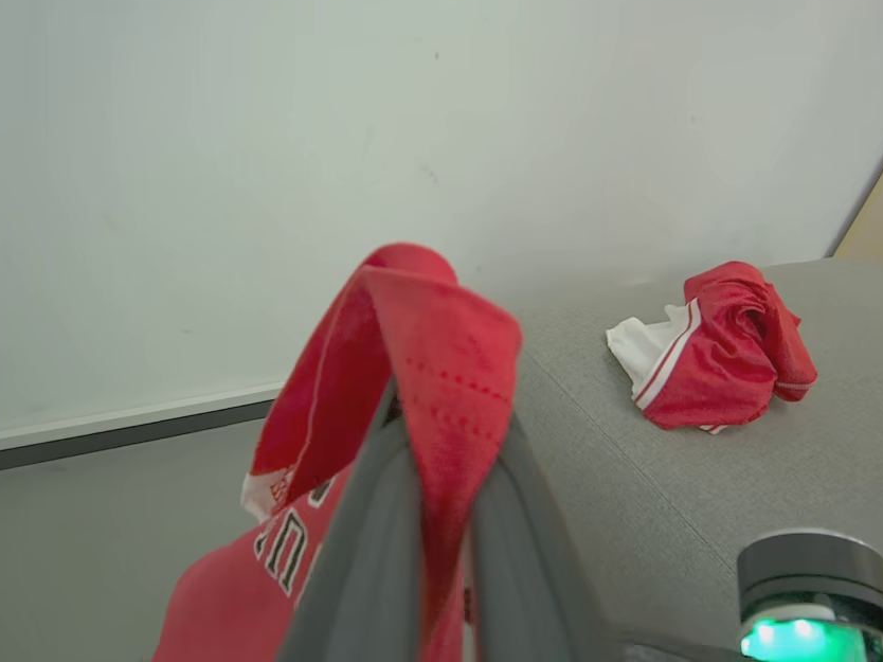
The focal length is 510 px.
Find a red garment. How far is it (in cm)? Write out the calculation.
Location: (734, 361)
Opposite edges: (684, 284), (744, 422)
Size in the image = √((744 - 684)² + (422 - 284)²) = 150 px
Actual size ≈ 16.0 cm
Distance = focal length · actual size / size in the image = 510 · 16.0 / 150 = 54.4 cm
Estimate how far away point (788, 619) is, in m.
0.14
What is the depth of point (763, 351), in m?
0.51
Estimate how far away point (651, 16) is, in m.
0.80
